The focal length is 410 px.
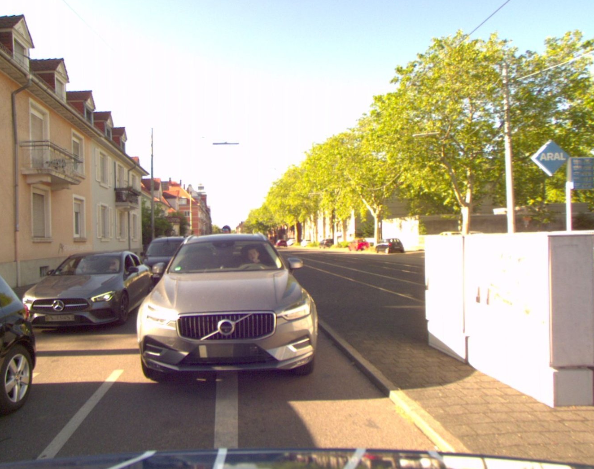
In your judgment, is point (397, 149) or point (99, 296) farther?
point (397, 149)

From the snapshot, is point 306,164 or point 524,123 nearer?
point 524,123

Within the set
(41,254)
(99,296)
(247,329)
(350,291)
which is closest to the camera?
(247,329)

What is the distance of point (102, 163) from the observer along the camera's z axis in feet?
75.8

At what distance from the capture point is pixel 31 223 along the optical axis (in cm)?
1360

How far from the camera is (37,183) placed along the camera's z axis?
13.4m

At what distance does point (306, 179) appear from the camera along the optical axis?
200 ft

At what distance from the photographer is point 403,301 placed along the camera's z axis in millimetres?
10329

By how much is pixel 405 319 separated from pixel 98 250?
18.6 metres

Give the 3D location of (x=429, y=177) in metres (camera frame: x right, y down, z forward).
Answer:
(9.23, -4.14, 32.43)

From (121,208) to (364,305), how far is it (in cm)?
2097

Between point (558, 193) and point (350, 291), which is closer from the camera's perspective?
point (350, 291)

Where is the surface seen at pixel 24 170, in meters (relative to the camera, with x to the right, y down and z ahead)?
(-9.80, -2.33, 13.18)

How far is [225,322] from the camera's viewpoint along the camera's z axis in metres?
3.69

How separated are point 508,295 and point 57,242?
16.8 metres

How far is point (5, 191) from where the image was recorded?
11887 millimetres

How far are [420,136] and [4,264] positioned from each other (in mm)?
23529

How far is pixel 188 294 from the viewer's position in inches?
179

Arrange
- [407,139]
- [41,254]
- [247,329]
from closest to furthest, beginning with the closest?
1. [247,329]
2. [41,254]
3. [407,139]

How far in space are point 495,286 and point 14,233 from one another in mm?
14014

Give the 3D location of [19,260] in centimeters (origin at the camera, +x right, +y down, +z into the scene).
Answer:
(-951, 87, 1244)

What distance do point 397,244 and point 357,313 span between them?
34251 mm

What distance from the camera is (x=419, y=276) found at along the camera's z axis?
15.9 meters
